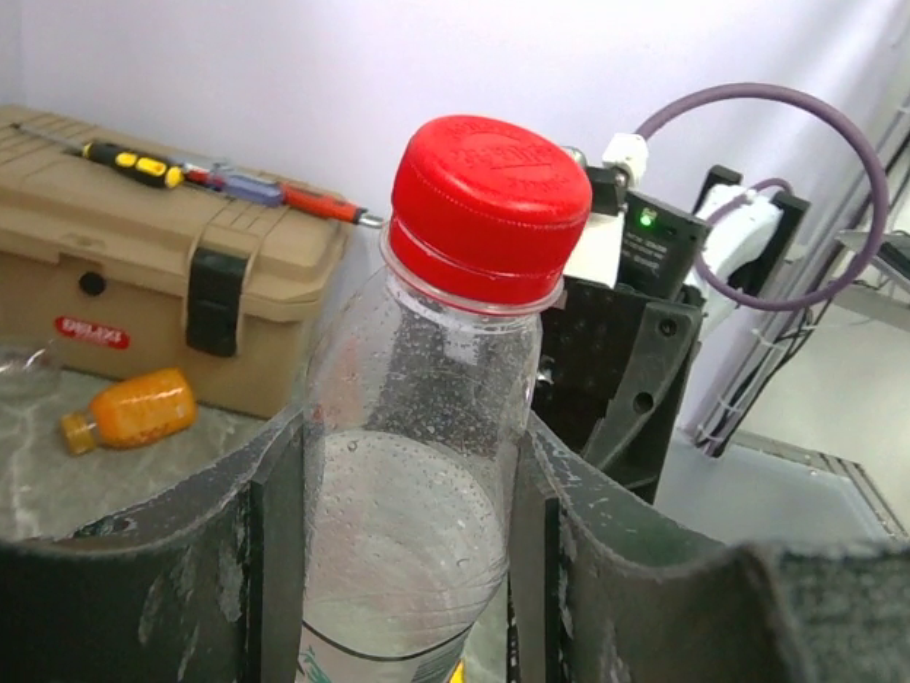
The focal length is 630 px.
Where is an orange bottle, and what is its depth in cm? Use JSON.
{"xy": [145, 409], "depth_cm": 61.2}
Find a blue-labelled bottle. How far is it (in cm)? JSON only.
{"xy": [8, 368], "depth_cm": 64.5}
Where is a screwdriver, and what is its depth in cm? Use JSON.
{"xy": [153, 171], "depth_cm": 62.5}
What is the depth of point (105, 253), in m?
0.584
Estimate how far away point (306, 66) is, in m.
0.740
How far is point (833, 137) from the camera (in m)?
0.765
